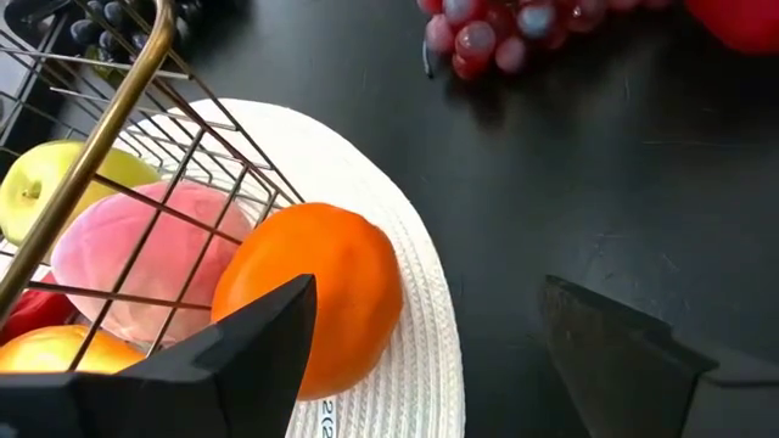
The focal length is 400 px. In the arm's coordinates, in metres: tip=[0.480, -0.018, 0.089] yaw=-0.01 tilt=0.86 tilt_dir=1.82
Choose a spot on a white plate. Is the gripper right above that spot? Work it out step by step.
White plate: at (414, 303)
Going straight down, the gripper lands at: (465, 338)
Gap right in the image ≈ -0.021 m
Gap up in the image ≈ 0.017 m
Image right, in the arm's axes = (cos(yaw), sin(yaw)) = (cos(-0.01), sin(-0.01)) = (1.000, -0.010)
Image up, in the arm's axes = (-sin(yaw), cos(yaw)) = (0.010, 1.000)
Move = gap right × image right + gap up × image up = -0.021 × (1.000, -0.010) + 0.017 × (0.010, 1.000) = (-0.021, 0.017) m
Goal = tip + move = (0.480, -0.018) + (-0.021, 0.017) = (0.459, -0.001) m
Distance to move = √((-0.021)² + 0.017²) = 0.027 m
Lined up (within 0.02 m)? 0.027 ≥ 0.02, so no
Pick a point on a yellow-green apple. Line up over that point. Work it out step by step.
Yellow-green apple: at (44, 183)
Going straight down, the gripper lands at: (465, 338)
Gap right in the image ≈ -0.195 m
Gap up in the image ≈ 0.075 m
Image right, in the arm's axes = (cos(yaw), sin(yaw)) = (cos(-0.01), sin(-0.01)) = (1.000, -0.010)
Image up, in the arm's axes = (-sin(yaw), cos(yaw)) = (0.010, 1.000)
Move = gap right × image right + gap up × image up = -0.195 × (1.000, -0.010) + 0.075 × (0.010, 1.000) = (-0.194, 0.077) m
Goal = tip + move = (0.480, -0.018) + (-0.194, 0.077) = (0.286, 0.059) m
Distance to move = √((-0.194)² + 0.077²) = 0.209 m
Lined up before the move (within 0.02 m)? 0.209 ≥ 0.02, so no
